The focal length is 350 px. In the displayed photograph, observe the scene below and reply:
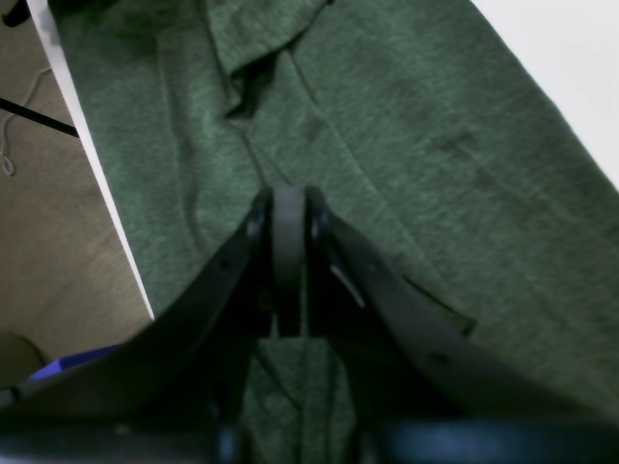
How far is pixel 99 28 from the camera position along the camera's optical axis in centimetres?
20.6

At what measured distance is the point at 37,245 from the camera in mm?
1215

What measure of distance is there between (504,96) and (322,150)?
0.257 ft

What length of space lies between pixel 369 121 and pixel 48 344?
1.412m

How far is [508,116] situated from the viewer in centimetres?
14.1

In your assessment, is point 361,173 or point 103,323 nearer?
point 361,173

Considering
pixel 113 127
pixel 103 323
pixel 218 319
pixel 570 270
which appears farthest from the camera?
pixel 103 323

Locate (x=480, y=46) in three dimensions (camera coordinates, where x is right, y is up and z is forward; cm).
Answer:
(7.2, 7.8, 14.7)

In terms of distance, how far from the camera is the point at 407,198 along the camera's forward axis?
5.85 inches

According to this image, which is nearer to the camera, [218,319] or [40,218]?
[218,319]

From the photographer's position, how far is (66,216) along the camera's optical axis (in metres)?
1.182

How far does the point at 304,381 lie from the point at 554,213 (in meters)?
0.122

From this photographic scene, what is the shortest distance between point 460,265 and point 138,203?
15.8cm

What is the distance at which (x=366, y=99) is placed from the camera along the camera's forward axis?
0.514ft

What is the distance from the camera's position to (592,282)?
12.7 centimetres

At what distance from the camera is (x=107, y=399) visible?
0.048 meters

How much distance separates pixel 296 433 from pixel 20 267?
1.471 meters

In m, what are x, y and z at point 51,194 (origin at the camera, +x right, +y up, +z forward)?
(-0.872, 0.128, 1.210)

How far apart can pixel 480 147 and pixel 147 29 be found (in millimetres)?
187

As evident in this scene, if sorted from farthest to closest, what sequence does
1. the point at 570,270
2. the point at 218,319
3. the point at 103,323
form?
the point at 103,323 → the point at 570,270 → the point at 218,319

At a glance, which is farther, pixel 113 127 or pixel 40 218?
pixel 40 218

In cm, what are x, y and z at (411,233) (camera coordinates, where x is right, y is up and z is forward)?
(4.3, -0.1, 14.7)

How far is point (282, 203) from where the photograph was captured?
0.330ft
